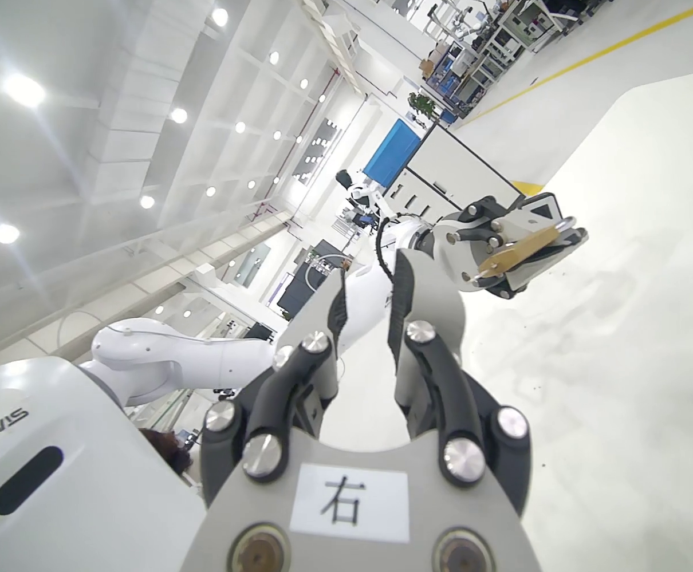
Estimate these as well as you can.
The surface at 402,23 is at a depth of 4131 millimeters.
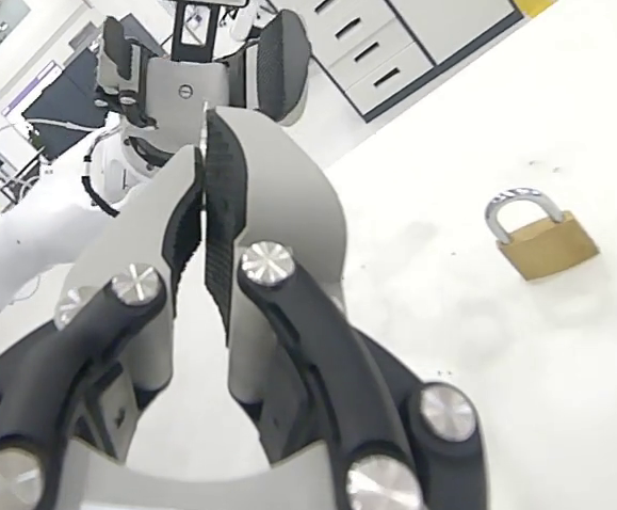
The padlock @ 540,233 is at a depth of 328 millimeters.
